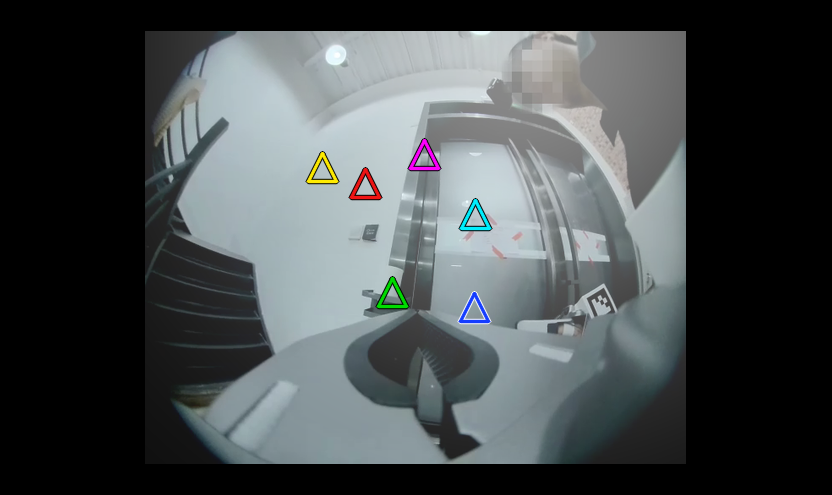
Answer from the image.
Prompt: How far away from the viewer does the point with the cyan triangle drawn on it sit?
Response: about 0.773m

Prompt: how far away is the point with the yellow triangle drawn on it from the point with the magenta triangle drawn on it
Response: about 1.134m

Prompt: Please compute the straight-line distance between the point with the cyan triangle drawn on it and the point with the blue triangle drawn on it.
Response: about 0.567m

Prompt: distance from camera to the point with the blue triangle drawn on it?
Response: about 0.616m

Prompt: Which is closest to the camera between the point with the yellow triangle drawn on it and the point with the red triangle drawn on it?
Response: the point with the red triangle drawn on it

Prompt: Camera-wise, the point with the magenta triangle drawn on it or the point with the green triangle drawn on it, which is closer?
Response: the point with the green triangle drawn on it

